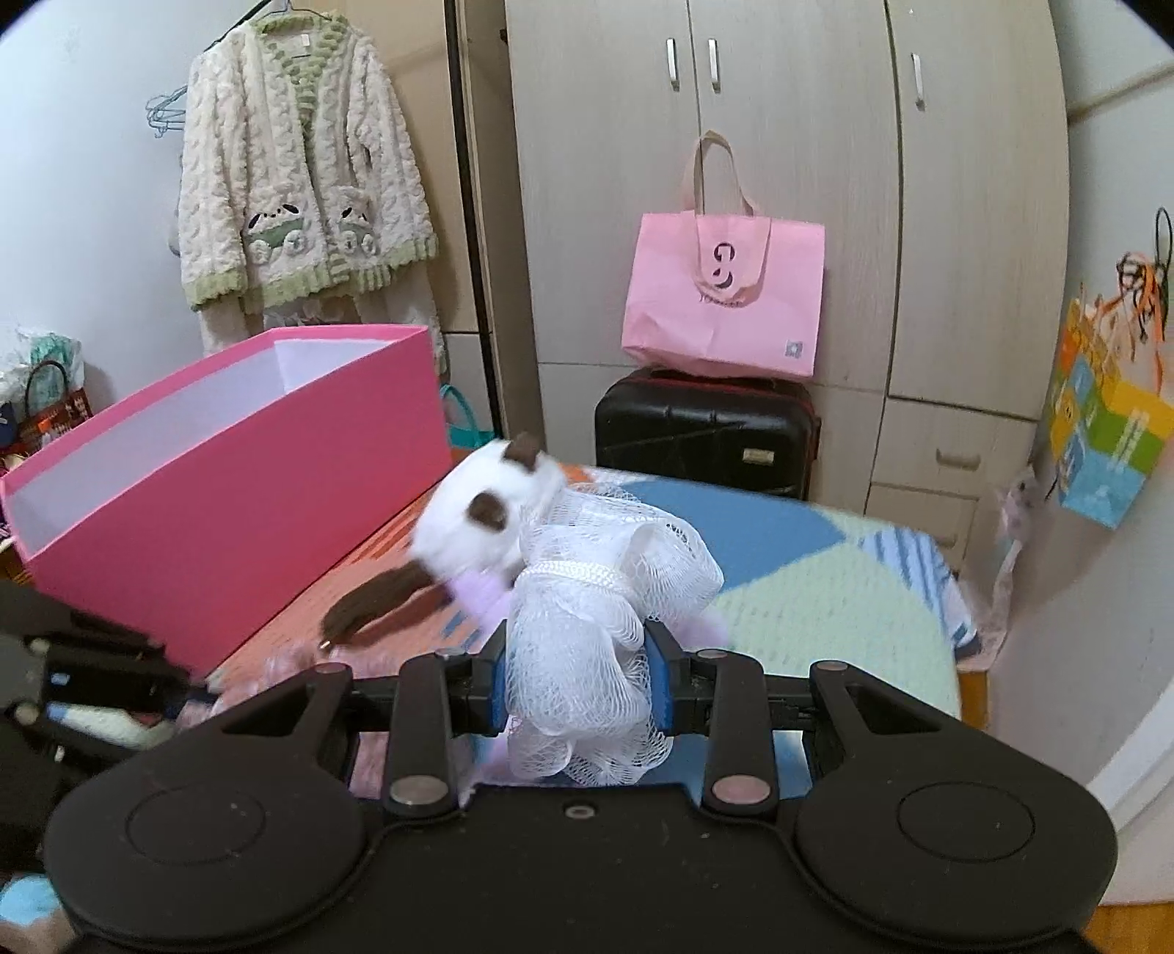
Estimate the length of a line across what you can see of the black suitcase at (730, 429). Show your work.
Real size ≈ 36.4 cm
Opposite edges: (596, 407), (817, 444)
Size in the image = √((817 − 596)² + (444 − 407)²) = 224 px
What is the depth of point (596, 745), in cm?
11.9
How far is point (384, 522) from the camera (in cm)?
34.6
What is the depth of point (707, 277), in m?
0.807
